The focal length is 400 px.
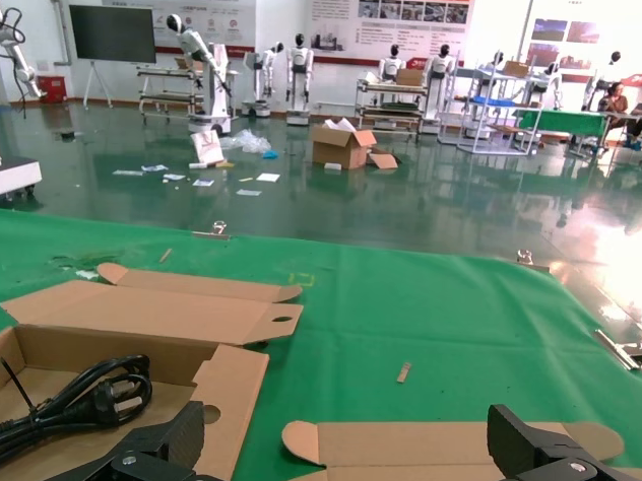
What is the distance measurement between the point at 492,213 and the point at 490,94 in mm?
2408

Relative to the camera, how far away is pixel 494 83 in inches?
196.11

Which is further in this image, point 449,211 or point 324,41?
point 324,41

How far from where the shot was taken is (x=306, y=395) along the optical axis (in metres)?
0.409

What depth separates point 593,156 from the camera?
5.586 m

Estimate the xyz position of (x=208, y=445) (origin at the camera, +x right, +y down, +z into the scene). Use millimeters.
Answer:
(-80, 146, 280)

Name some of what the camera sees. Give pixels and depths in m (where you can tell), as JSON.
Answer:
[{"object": "holed box", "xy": [223, 388], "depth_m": 0.333}, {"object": "cord", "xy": [71, 400]}]

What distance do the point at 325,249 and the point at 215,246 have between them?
7.89 inches

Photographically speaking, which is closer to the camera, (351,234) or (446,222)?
(351,234)

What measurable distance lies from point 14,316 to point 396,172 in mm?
4128

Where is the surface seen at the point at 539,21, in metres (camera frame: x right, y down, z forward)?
(2.840, -2.841, 5.114)

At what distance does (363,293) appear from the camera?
1.980 ft

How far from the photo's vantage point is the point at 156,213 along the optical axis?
2853mm

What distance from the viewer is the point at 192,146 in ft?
15.237

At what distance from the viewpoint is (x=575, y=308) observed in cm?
59.1

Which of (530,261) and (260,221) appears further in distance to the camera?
(260,221)

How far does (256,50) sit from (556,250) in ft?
16.293

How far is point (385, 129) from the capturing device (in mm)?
5894
